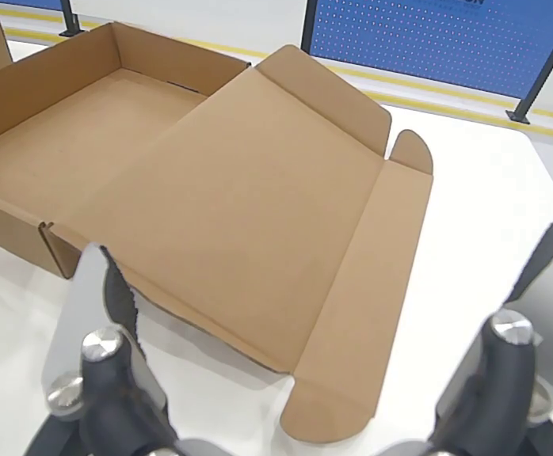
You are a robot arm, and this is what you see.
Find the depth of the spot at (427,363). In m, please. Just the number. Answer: 0.298
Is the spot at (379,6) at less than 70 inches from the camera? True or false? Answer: false
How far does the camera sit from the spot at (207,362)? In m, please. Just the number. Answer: 0.286
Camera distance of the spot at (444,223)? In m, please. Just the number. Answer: 0.412
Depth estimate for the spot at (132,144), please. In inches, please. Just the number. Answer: 17.6
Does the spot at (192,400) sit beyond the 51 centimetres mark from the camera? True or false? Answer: false
